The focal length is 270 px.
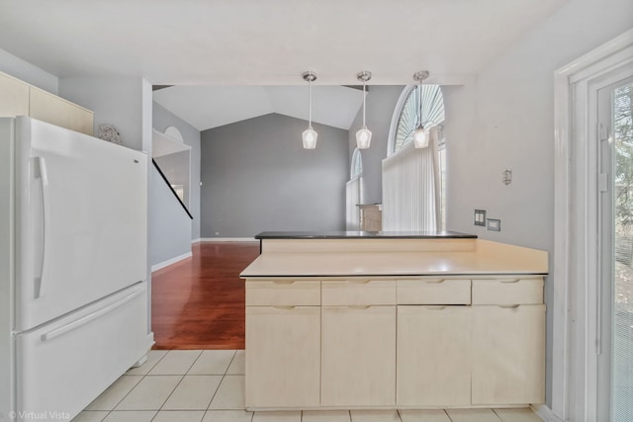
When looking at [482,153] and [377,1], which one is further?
[482,153]

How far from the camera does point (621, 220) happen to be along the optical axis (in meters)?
1.23

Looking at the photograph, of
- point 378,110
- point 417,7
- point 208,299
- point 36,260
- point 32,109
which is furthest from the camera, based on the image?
point 378,110

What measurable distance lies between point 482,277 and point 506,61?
144cm

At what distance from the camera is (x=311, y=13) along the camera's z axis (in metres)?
1.51

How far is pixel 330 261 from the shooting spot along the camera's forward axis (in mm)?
1833

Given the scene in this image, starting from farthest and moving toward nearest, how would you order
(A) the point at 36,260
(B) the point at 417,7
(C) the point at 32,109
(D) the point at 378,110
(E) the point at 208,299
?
(D) the point at 378,110, (E) the point at 208,299, (C) the point at 32,109, (B) the point at 417,7, (A) the point at 36,260

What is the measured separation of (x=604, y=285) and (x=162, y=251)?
5.76 metres

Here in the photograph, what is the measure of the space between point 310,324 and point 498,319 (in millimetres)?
1079

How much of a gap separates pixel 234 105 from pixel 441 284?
24.9 feet

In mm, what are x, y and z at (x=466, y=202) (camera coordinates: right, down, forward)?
(1264, -75, 2283)

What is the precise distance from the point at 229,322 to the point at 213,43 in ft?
8.16

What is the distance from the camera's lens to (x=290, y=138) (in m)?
8.88

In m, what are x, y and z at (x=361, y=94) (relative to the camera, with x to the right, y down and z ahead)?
(0.97, -2.51, 5.82)

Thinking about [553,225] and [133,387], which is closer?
[553,225]

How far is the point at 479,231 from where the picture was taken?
2.13 meters

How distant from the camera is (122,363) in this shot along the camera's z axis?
1.79m

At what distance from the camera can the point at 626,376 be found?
4.04 feet

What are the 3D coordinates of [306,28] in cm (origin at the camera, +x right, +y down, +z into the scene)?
(-6, -110, 163)

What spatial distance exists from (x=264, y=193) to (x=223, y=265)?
12.7ft

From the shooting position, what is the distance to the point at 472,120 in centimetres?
218

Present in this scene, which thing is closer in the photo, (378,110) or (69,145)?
(69,145)

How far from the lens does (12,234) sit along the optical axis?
1.21 metres
